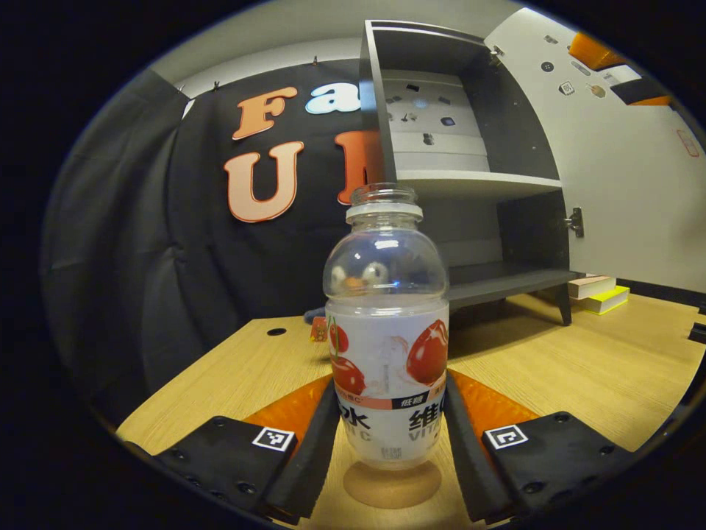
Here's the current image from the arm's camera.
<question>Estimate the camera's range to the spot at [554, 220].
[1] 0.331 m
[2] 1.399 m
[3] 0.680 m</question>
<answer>1</answer>
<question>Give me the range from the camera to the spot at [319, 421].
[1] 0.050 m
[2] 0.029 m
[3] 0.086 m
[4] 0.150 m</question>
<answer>3</answer>
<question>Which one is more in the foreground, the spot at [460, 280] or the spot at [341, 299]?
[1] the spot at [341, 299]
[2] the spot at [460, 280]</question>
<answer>1</answer>
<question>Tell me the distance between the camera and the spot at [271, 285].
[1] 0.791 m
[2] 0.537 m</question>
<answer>1</answer>
